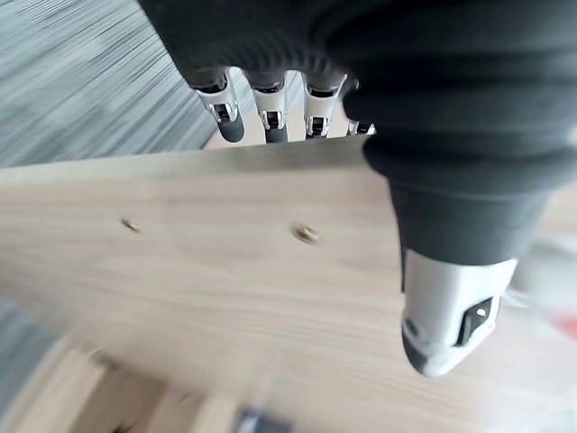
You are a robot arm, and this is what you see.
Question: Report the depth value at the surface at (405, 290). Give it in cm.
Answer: 9.7cm

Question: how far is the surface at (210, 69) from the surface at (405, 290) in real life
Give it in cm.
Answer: 10.6cm

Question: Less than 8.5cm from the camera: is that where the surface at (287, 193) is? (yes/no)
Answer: no

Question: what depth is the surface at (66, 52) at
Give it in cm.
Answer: 65.5cm

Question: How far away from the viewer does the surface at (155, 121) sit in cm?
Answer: 84.5cm

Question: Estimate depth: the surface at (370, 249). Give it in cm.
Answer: 10.8cm

